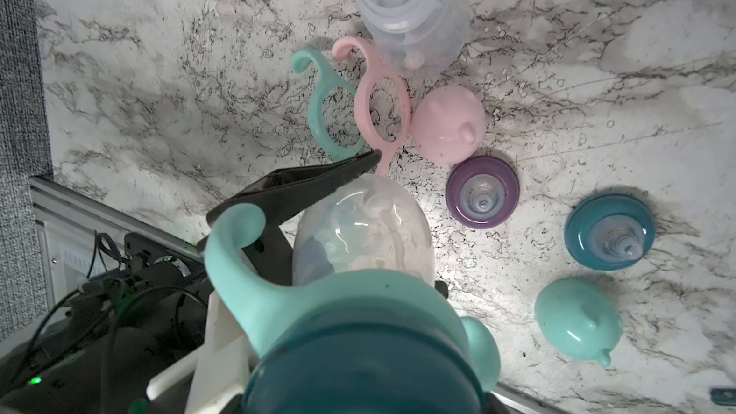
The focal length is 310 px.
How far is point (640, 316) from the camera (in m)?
0.306
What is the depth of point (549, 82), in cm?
27.5
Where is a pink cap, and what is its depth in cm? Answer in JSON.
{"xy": [448, 118], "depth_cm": 25.8}
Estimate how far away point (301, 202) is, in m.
0.161
